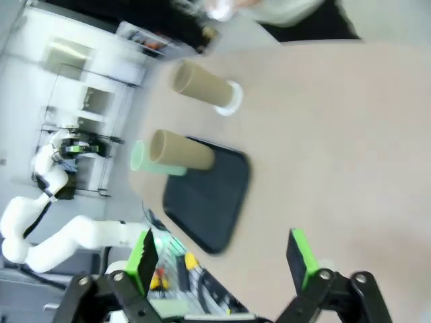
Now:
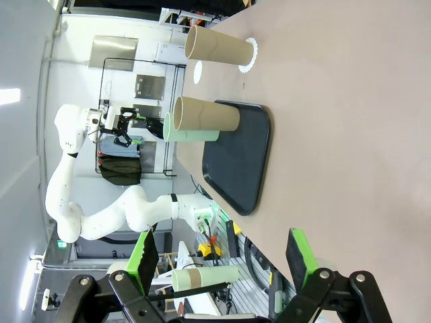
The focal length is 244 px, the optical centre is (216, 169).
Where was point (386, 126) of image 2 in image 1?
[366, 190]
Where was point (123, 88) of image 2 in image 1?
[71, 98]
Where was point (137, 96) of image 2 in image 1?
[83, 108]
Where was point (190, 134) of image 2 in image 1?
[160, 167]
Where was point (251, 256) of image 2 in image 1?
[204, 291]
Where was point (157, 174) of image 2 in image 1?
[91, 192]
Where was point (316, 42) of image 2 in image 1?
[308, 104]
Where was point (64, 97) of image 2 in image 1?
[13, 97]
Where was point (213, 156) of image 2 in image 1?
[178, 191]
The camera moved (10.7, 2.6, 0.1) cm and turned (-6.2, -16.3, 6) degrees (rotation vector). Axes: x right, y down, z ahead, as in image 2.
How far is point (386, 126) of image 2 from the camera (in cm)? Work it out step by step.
Match in image 1: (366, 190)
Lens distortion: too large to triangulate
Depth by eye ≈ 26.2 cm
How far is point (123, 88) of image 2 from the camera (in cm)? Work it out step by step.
Match in image 1: (71, 98)
Lens distortion: too large to triangulate
Depth by eye ≈ 386.0 cm
